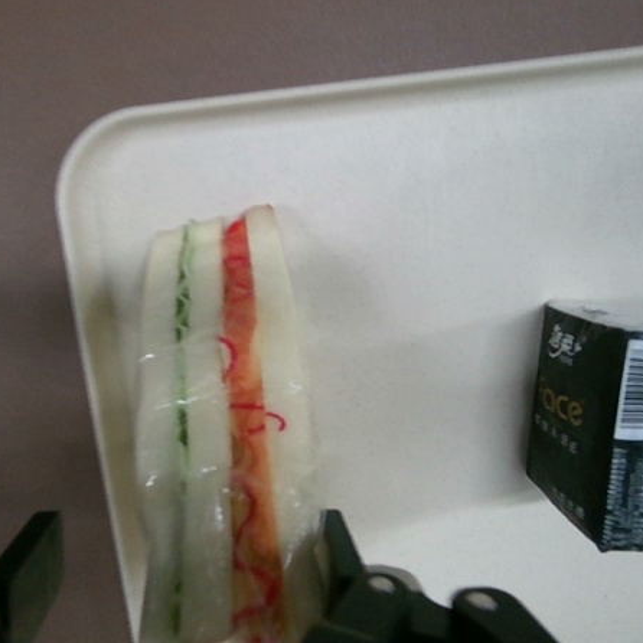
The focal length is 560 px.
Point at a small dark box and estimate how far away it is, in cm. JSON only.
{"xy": [610, 421], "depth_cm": 18.1}
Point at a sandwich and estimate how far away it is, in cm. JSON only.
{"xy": [224, 427], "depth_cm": 16.0}
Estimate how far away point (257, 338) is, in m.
0.179
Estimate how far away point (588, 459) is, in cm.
18.9
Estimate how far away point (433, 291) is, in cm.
22.3
